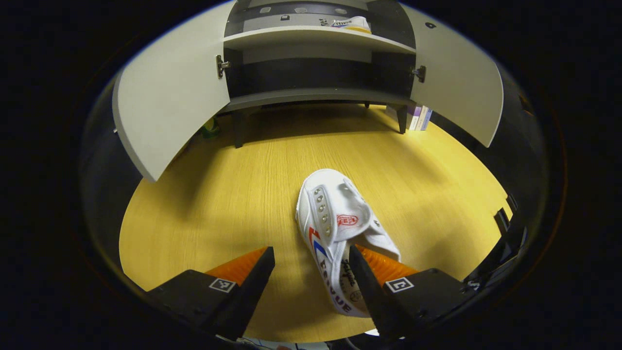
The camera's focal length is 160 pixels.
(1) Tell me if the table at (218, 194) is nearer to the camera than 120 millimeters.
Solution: no
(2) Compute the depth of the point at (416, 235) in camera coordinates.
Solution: 18.0 centimeters
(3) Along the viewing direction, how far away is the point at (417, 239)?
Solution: 17.5 centimeters
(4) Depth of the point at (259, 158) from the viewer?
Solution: 31.1 centimeters
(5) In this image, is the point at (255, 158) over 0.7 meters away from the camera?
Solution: no
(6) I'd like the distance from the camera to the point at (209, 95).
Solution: 17.4 centimeters
